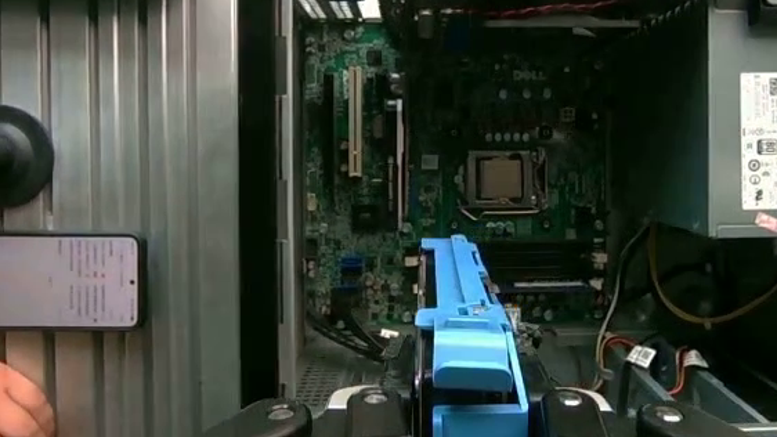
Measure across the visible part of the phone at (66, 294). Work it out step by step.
True size ≈ 7.6 cm
Edges: (66, 235), (66, 329)
Size in pixels = 329 − 235 = 94 px
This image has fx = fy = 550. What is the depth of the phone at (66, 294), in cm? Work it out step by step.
Depth = focal length × true size / size in pixels = 550 × 7.6 / 94 = 44.5 cm
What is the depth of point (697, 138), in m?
0.319
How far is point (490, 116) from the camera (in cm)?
44.2
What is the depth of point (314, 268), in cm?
43.3
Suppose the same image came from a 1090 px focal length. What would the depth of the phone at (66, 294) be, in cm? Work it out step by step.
Depth = focal length × true size / size in pixels = 1090 × 7.6 / 94 = 88.1 cm
